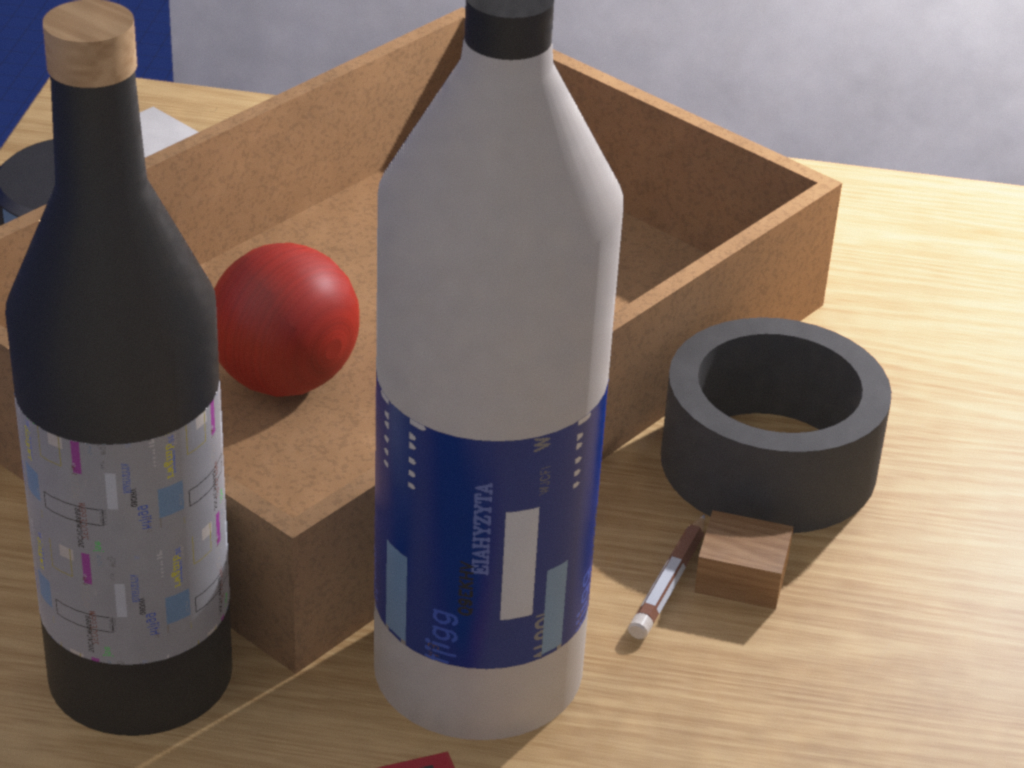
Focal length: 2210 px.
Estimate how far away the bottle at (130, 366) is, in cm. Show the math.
Physical size ≈ 7.4 cm
Edges: (12, 374), (218, 361)
Apparent size = sqrt((218 - 12)^2 + (374 - 361)^2) = 206 px
Depth = focal length * physical size / apparent size = 2210 * 7.4 / 206 = 79.4 cm
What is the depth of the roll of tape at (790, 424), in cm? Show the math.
Physical size ≈ 10.0 cm
Edges: (666, 402), (883, 442)
Apparent size = sqrt((883 - 666)^2 + (442 - 402)^2) = 221 px
Depth = focal length * physical size / apparent size = 2210 * 10.0 / 221 = 100.0 cm
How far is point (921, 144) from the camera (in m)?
1.545
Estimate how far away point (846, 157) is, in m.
1.561
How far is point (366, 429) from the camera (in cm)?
104.8
